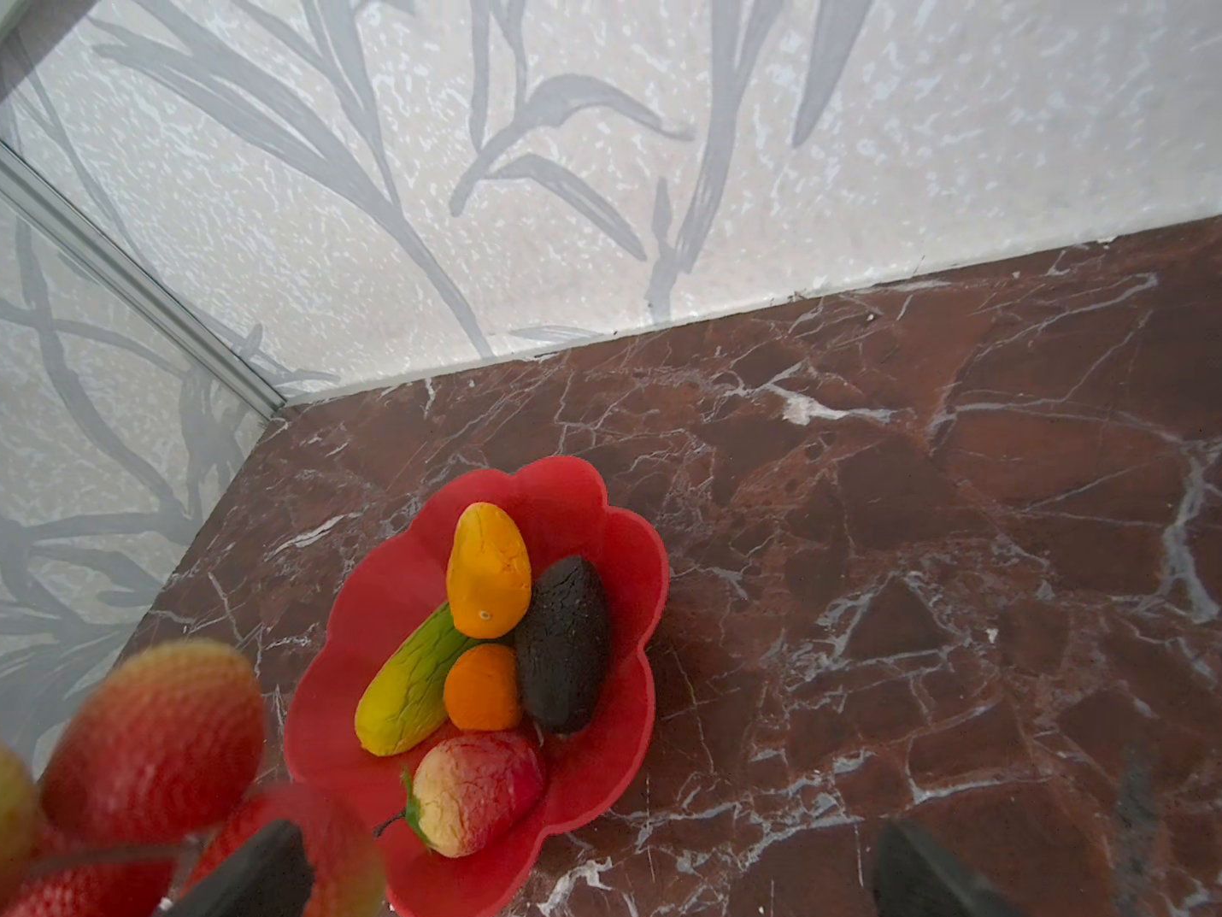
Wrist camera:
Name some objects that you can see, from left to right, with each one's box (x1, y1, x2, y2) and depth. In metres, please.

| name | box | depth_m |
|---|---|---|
| yellow green cucumber | [355, 602, 481, 756] | 0.337 |
| orange fruit | [444, 644, 523, 732] | 0.313 |
| dark avocado | [514, 556, 610, 733] | 0.305 |

